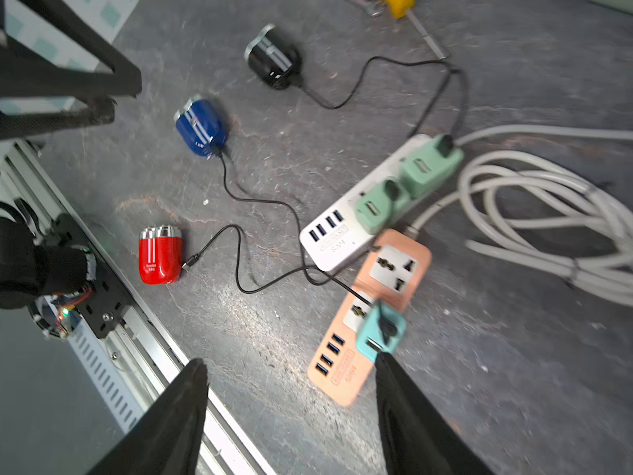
**What distance is the surface at 396,328 from the camera at? Roughly is fine.**
It's about 0.21 m away.

**Could you estimate how far the flat orange power strip located at 393,268 is from the camera? Roughly is fine.**
The flat orange power strip located at 393,268 sits about 0.26 m away.

**Next: the teal square adapter located at 382,329 or the surface at 498,208, which is closer to the camera?**
The teal square adapter located at 382,329 is nearer the lens.

**Estimate how far from the lens the surface at 5,386 is. Roughly is fine.**
I'd estimate 0.37 m.

**please estimate depth for the surface at 187,78
Roughly is fine.**
The surface at 187,78 sits about 0.38 m away.

**Where along the depth axis is the surface at 597,441, counting from the camera? Roughly is fine.**
It's roughly 0.25 m from the lens.

**The surface at 522,217 and the surface at 175,457: which of them is farther from the lens?**
I'd go with the surface at 522,217.

